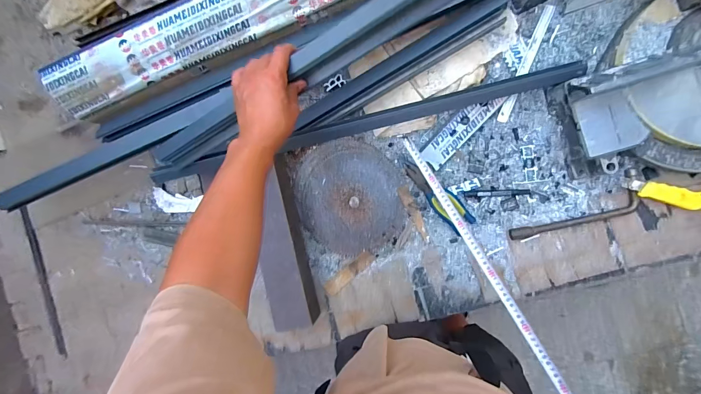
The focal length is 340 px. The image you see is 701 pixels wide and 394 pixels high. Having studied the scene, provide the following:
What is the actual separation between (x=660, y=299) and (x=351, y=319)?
1.329 metres

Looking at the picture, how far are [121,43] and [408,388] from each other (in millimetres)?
807

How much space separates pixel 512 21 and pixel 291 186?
58.4 cm

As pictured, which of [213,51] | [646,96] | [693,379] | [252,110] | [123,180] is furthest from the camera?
[693,379]

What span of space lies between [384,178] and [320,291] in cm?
29.5

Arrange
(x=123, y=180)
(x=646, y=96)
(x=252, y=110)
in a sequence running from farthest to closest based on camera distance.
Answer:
(x=123, y=180) > (x=646, y=96) > (x=252, y=110)

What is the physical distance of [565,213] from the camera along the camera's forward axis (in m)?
0.687

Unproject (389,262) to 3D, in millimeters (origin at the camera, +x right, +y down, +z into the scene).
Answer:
(88, 145, 748)

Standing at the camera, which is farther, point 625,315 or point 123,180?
point 625,315

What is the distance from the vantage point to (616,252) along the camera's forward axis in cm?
67.4

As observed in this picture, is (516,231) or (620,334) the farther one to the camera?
(620,334)

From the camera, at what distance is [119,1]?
77.9 cm

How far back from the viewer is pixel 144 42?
681mm

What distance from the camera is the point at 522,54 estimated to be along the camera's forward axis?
68.9 centimetres

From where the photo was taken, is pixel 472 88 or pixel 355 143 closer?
pixel 472 88

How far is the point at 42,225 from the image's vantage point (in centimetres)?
82.1

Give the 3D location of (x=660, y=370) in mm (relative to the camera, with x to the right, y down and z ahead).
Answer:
(1218, 681, 1322)

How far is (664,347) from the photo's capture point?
4.294 ft

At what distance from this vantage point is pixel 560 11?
2.182 ft

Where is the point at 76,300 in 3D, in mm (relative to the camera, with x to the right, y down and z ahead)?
(-699, 265, 859)

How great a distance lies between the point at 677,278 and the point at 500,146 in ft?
3.931

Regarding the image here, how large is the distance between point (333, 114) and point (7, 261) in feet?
3.015

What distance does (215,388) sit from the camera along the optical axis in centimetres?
23.0
